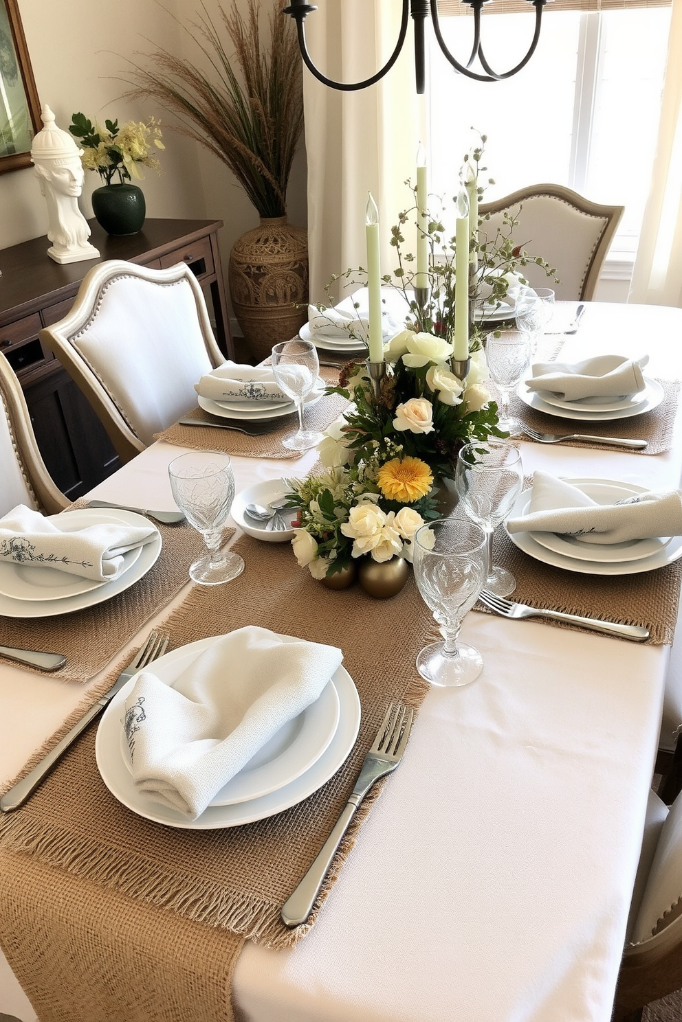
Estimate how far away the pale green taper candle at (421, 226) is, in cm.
104.2
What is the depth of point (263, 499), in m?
1.222
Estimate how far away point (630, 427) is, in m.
1.382
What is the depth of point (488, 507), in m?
0.971
